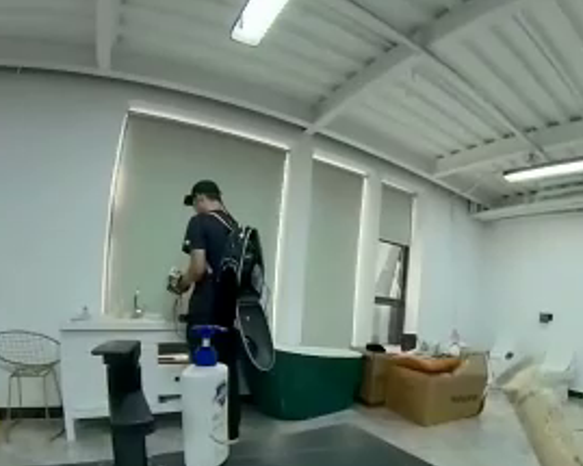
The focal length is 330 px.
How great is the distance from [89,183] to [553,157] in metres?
4.578

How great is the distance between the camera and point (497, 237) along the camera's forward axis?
4496 mm

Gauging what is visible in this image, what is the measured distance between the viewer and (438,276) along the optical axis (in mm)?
4187

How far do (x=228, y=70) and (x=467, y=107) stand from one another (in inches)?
85.50

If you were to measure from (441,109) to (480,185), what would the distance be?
1.856 meters

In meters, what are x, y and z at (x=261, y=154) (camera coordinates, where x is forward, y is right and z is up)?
(3.439, -0.307, 0.785)

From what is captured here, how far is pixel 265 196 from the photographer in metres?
3.395

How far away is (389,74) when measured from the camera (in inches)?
96.82

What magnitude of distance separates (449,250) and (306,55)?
3.163m

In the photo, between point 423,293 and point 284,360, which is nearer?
point 284,360

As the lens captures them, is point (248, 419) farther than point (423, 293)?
No

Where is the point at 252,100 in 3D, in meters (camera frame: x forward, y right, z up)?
(3.106, -0.368, 1.212)

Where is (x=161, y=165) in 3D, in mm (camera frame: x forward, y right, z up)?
(2961, -1133, 614)

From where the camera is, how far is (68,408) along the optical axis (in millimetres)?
1851

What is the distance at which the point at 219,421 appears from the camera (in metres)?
0.404

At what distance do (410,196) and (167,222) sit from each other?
3.081 metres

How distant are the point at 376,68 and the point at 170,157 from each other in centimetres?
185.8

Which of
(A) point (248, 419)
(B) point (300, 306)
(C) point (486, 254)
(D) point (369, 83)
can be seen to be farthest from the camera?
(C) point (486, 254)

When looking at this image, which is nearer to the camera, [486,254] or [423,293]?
[423,293]

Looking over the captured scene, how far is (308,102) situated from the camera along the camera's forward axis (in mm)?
3380

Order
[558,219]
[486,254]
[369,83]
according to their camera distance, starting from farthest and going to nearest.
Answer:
[486,254], [558,219], [369,83]

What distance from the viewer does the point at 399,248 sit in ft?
13.896

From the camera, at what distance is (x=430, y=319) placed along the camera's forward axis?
399.1cm
